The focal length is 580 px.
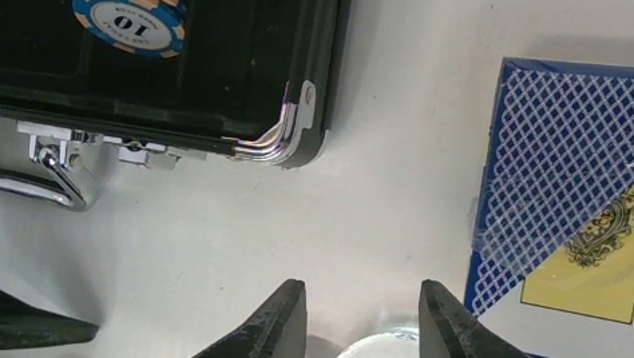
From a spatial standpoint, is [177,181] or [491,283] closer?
[491,283]

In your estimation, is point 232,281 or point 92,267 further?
point 92,267

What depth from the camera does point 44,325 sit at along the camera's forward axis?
0.235 meters

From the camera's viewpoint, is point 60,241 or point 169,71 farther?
point 60,241

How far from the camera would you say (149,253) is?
248 millimetres

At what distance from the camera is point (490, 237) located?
0.170 meters

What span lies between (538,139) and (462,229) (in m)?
0.043

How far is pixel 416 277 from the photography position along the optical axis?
20.0cm

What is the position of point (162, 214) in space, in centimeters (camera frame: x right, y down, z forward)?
(-6.3, 1.5, 24.6)

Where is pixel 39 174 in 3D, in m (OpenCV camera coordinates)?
(-0.125, -0.001, 0.273)

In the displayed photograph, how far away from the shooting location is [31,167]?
27.5 cm

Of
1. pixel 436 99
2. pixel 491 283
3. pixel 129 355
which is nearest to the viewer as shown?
pixel 491 283

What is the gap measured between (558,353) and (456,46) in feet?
0.348

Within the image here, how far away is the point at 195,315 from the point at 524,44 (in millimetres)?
162

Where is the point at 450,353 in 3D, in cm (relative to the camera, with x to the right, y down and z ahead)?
(2.2, 2.9, 9.2)

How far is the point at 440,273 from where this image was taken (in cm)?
19.7

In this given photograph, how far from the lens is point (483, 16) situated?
0.639ft

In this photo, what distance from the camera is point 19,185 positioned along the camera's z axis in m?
0.263

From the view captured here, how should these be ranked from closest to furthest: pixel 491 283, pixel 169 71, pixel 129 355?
pixel 491 283, pixel 169 71, pixel 129 355

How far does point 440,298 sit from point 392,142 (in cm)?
9.2

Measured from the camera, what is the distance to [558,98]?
0.164 metres

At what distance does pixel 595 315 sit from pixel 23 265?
24.6cm

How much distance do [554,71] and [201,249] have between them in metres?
0.149
